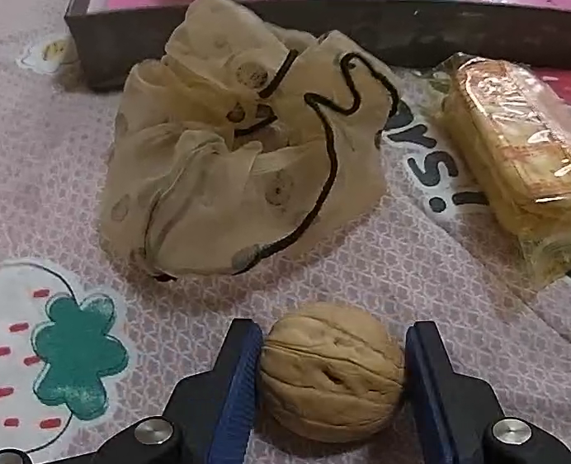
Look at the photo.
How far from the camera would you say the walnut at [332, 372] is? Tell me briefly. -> Around 10.5 centimeters.
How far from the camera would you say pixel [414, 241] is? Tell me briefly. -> Around 14.9 centimeters.
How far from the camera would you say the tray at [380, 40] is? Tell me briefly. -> Around 19.6 centimeters.
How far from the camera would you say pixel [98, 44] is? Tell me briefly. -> Around 18.6 centimeters.
